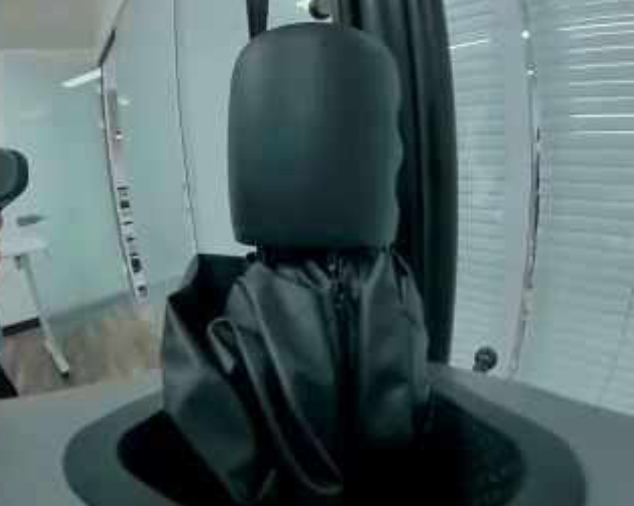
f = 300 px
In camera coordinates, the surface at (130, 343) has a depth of 8.0ft.
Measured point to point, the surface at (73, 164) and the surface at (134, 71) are 5.7ft apart.
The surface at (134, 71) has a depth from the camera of 5.2ft.
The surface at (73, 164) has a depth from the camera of 8.6ft.
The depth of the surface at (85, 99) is 8.4ft.
